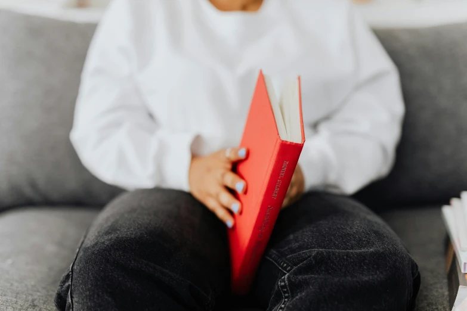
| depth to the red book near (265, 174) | 58.0 centimetres |
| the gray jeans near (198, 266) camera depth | 63.6 centimetres |
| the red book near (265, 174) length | 21.9 centimetres |
